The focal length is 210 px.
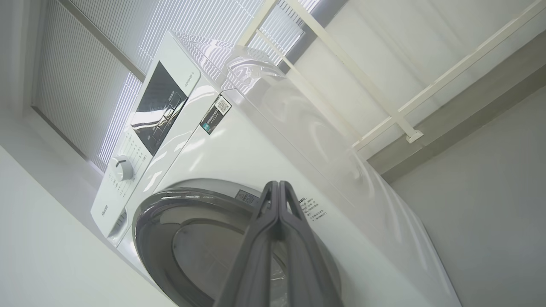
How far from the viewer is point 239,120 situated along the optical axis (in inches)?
12.37

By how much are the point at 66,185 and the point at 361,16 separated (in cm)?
229.1

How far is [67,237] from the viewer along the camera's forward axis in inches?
53.64

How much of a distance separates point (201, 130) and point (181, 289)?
435 millimetres

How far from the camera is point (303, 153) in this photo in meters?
0.367

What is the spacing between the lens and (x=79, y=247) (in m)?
1.382

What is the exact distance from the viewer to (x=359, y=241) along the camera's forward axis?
329 mm

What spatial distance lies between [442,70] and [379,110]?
30.5 cm

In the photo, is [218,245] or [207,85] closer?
[207,85]

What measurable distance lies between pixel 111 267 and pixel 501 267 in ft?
6.623

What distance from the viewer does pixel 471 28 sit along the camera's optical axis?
82.1cm

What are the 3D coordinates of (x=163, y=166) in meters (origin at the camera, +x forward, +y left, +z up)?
(0.402, 0.208, -0.023)

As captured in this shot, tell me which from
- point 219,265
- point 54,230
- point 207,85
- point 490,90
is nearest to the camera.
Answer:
point 207,85

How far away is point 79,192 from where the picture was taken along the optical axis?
5.327ft

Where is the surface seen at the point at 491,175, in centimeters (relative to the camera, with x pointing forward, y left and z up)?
(67.2, -73.8, -7.0)

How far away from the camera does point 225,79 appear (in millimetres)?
345

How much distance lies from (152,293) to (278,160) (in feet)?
5.882

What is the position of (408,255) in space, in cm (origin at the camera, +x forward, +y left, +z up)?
(40.4, -26.6, -19.7)

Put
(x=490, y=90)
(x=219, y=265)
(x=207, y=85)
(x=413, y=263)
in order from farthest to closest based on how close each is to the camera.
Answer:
(x=490, y=90)
(x=219, y=265)
(x=413, y=263)
(x=207, y=85)

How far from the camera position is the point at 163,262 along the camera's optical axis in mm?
494

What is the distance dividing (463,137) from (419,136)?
165mm

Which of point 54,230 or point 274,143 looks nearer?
point 274,143

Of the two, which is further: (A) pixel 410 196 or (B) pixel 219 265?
(A) pixel 410 196
